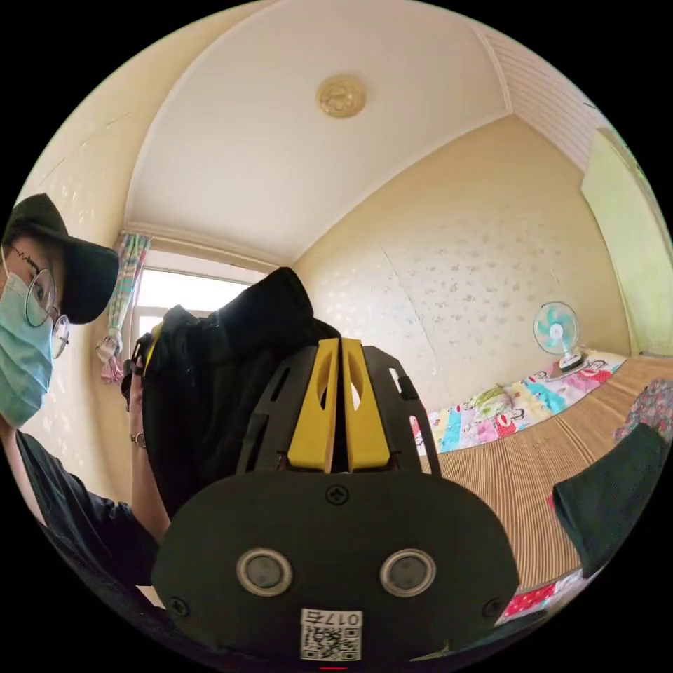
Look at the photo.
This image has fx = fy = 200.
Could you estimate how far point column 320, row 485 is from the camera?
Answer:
around 0.05 m
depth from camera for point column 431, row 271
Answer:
around 1.58 m
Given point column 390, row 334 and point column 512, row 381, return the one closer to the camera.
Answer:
point column 512, row 381
